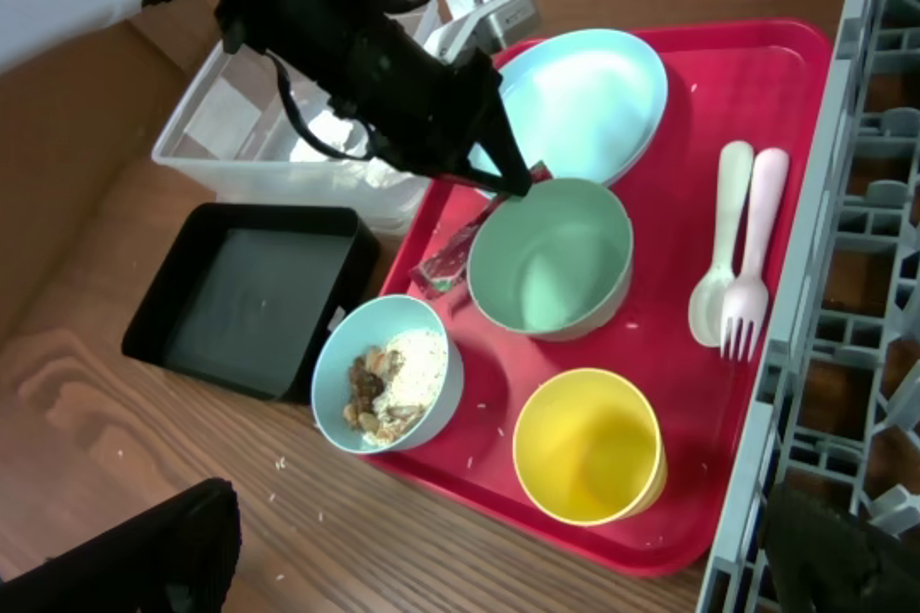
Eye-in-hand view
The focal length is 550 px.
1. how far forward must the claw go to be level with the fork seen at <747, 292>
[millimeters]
Approx. 239 millimeters.
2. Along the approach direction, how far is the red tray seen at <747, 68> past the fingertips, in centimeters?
About 39.3 centimeters along the axis.
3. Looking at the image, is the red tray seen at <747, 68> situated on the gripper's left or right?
Looks like right.
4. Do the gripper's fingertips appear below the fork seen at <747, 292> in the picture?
Yes.
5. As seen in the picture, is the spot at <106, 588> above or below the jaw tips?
The spot at <106, 588> appears below the jaw tips in the picture.
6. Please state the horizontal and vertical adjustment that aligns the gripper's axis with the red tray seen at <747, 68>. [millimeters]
You'd move 188 millimeters right and 61 millimeters up.
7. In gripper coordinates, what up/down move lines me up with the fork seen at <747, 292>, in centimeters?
Move 6.1 centimeters down.
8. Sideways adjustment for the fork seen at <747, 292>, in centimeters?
14.9 centimeters right, more or less.
